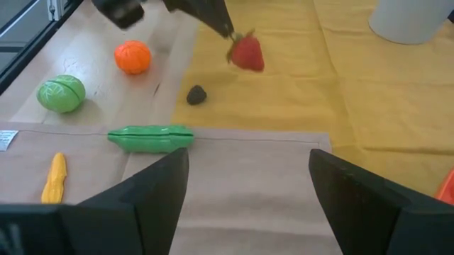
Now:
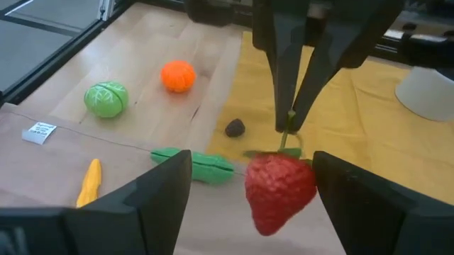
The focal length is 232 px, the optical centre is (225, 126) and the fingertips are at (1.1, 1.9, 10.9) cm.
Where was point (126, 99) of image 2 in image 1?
[81, 90]
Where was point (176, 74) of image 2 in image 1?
[128, 55]
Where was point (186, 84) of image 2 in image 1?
[142, 63]
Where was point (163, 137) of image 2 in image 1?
[125, 119]
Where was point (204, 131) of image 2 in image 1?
[167, 105]
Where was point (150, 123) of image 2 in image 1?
[111, 109]
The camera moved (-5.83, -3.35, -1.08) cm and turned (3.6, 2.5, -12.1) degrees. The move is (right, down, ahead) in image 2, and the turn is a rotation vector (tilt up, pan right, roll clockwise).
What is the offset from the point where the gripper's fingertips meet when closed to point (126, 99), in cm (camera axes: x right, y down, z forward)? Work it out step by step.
Same point in image 1: (81, 90)
Lens distortion: small
With the camera's turn undone = (81, 90) rotated by (-3.6, -2.5, 12.1) degrees = (78, 73)
Parallax in x = 78 - 126 = -48 px
Pixels from centre = 78 - 225 = -147 px
Depth = (focal length * move right - pixels from centre * move ahead) / parallax = (232 * (-5.83) - (-147) * (-1.08)) / (-48) = (-1352.56 - 158.76) / (-48) = -1511.32 / (-48) = 31.5 cm
Right of the camera = (x - centre x) * depth / focal length = (126 - 225) * 31.5 / 232 = -13.4 cm
Down from the camera = (y - centre y) * depth / focal length = (99 - 126) * 31.5 / 232 = -3.7 cm
From the fingertips = (right, down, depth) - fingertips = (-13.4, -3.7, 31.5) - (1.1, 1.9, 10.9) = (-14.5, -5.6, 20.6) cm
Is that point where the fingertips would close? no
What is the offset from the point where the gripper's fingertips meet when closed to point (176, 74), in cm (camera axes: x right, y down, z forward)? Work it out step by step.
Same point in image 1: (128, 55)
Lens distortion: small
With the camera's turn undone = (128, 55) rotated by (-3.6, -2.5, 12.1) degrees = (134, 50)
Parallax in x = 134 - 176 = -42 px
Pixels from centre = 134 - 225 = -91 px
Depth = (focal length * move right - pixels from centre * move ahead) / parallax = (232 * (-5.83) - (-91) * (-1.08)) / (-42) = (-1352.56 - 98.28) / (-42) = -1450.84 / (-42) = 34.5 cm
Right of the camera = (x - centre x) * depth / focal length = (176 - 225) * 34.5 / 232 = -7.3 cm
Down from the camera = (y - centre y) * depth / focal length = (74 - 126) * 34.5 / 232 = -7.7 cm
From the fingertips = (right, down, depth) - fingertips = (-7.3, -7.7, 34.5) - (1.1, 1.9, 10.9) = (-8.4, -9.6, 23.6) cm
Is that point where the fingertips would close? no
